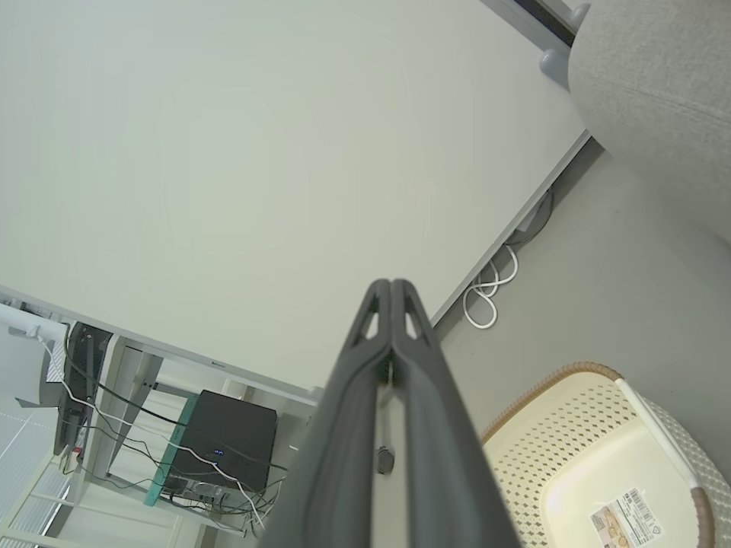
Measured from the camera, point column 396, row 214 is 765 mm away.
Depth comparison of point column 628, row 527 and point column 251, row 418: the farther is point column 251, row 418.
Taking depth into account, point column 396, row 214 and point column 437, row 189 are 97 mm apart.
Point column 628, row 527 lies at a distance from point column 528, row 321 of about 378 mm.
